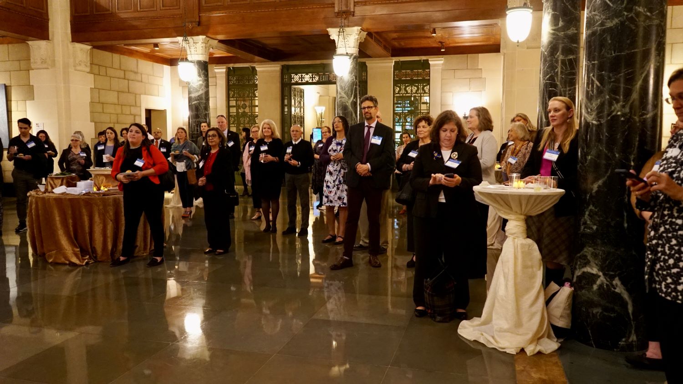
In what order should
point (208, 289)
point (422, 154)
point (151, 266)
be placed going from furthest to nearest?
point (151, 266) → point (208, 289) → point (422, 154)

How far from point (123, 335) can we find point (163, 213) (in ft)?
8.47

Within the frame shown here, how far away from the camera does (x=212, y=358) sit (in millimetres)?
3137

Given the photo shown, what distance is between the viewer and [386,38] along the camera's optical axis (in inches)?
482

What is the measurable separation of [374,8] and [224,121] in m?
3.40

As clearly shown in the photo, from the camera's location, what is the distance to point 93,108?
1210cm

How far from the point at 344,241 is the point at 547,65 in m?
2.80

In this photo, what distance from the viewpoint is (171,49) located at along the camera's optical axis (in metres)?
13.6

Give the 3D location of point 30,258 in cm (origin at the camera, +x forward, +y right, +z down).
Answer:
(585, -350, 75)

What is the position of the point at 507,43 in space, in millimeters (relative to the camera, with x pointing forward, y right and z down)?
(9172, 2927, -2609)

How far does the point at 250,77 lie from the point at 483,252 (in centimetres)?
1224

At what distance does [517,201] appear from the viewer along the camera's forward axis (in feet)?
10.6

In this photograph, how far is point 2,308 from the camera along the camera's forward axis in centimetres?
411

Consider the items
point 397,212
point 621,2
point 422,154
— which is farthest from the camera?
point 397,212

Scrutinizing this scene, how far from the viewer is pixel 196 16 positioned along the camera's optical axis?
10.4 meters

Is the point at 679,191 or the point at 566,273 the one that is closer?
the point at 679,191

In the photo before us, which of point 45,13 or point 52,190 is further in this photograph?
point 45,13

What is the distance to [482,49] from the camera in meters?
13.3

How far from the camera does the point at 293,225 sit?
7355 mm

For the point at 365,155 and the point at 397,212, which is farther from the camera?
the point at 397,212

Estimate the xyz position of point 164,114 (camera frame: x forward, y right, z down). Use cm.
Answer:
(1548, -527, -230)

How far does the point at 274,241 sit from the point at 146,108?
9.58 meters

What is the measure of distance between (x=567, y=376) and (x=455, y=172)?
4.97ft
